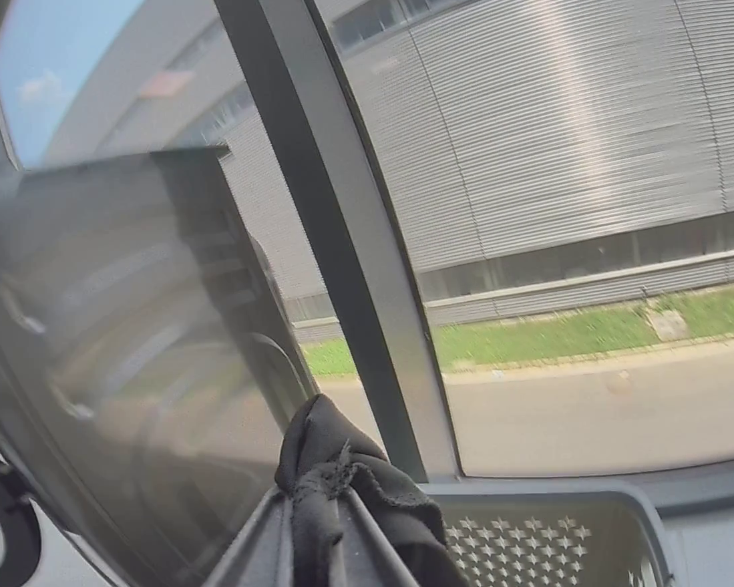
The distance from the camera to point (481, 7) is 16.1 inches.
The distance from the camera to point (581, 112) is 16.6 inches.
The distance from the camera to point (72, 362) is 9.2 inches.
